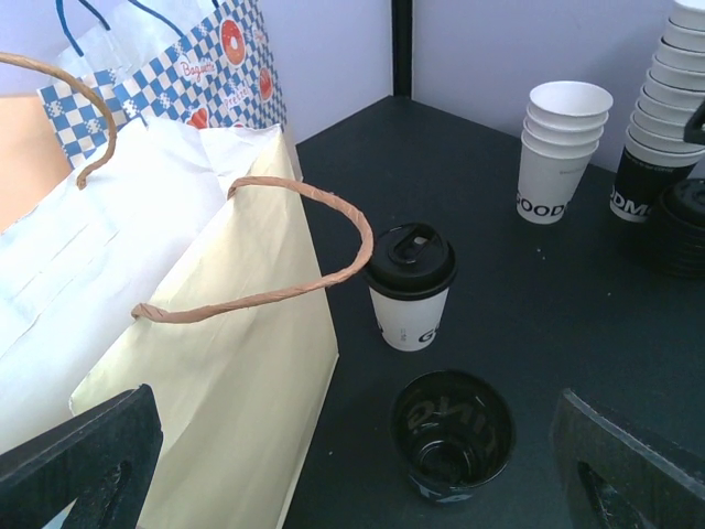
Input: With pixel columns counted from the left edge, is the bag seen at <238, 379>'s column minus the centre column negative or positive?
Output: Negative.
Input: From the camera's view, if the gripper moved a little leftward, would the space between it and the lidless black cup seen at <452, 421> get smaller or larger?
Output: Larger.
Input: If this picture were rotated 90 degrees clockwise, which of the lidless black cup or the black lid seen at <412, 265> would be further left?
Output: The lidless black cup.
